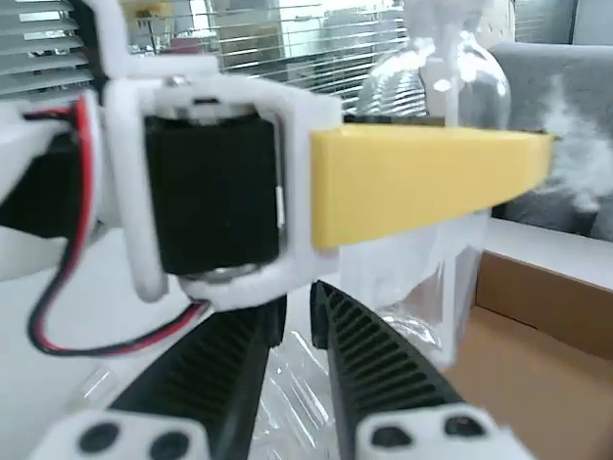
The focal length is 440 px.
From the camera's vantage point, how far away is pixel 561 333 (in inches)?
12.35

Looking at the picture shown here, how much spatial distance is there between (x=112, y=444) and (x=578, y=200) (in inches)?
19.71

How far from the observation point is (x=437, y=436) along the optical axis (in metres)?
0.07

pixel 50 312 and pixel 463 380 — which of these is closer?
pixel 463 380

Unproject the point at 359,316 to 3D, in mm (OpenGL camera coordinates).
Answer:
(14, -22, -112)

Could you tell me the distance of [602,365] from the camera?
0.958 feet

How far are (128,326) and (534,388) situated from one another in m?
0.33

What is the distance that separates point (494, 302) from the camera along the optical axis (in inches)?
13.73

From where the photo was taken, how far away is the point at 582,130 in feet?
1.40

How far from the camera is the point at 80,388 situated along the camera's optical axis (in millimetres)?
333

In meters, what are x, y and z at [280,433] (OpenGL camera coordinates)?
(-0.016, -0.126, -0.277)

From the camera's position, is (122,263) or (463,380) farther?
(122,263)

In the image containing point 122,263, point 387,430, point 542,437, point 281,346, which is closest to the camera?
point 387,430

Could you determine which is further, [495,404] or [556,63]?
[556,63]

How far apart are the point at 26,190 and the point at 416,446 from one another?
8.6cm

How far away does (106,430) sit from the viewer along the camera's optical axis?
0.244 feet

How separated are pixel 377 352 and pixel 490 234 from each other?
1.414 ft

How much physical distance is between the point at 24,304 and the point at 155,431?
0.46m

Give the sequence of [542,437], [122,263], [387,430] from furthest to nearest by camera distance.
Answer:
[122,263], [542,437], [387,430]

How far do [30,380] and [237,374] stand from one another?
1.095 feet

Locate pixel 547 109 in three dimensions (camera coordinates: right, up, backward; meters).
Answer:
(0.246, 0.123, -0.445)

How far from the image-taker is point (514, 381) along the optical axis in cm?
29.0

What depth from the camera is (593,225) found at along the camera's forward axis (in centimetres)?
45.3
